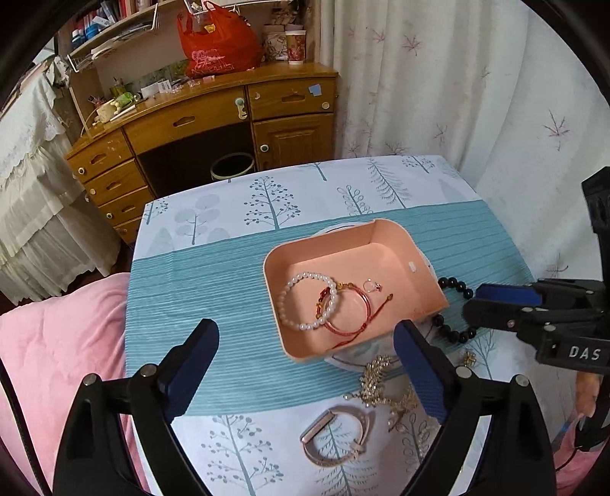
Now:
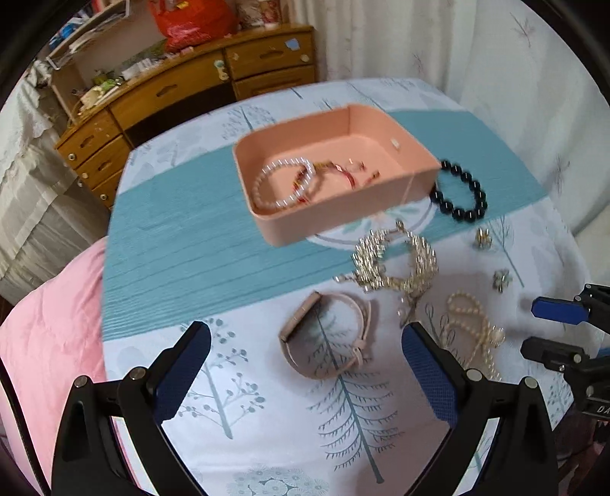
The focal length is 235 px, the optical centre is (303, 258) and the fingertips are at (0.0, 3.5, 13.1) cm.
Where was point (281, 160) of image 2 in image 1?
[306, 273]
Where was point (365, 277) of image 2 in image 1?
[368, 397]
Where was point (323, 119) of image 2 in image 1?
[348, 233]
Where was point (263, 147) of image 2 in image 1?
[290, 255]
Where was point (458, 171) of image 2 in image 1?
[462, 288]
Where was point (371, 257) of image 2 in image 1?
[374, 382]
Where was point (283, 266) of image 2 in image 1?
[303, 382]
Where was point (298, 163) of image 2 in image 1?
[321, 279]
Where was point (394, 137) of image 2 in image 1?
[412, 260]
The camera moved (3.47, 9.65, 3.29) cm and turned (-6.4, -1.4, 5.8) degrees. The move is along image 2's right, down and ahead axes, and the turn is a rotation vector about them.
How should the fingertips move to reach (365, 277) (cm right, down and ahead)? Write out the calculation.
In image 1: (368, 397)
Lens distortion: too large to triangulate
Depth by eye ≈ 18.5 cm
Right of the camera ≈ 5.0 cm
Down from the camera ≈ 1.6 cm
Offset = (right, down, depth) − fingertips = (5.0, 1.6, 18.5) − (0.0, 3.5, 13.1) = (5.0, -1.9, 5.4) cm
Would the fingertips close on that exact spot? no
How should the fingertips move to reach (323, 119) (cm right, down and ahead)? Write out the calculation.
In image 1: (348, 233)
Lens distortion: too large to triangulate
Depth by eye ≈ 24.1 cm
Right of the camera ≈ 2.2 cm
Down from the camera ≈ -16.4 cm
Offset = (right, down, depth) − fingertips = (2.2, -16.4, 24.1) − (0.0, 3.5, 13.1) = (2.2, -19.9, 11.0) cm
Would the fingertips close on that exact spot? no
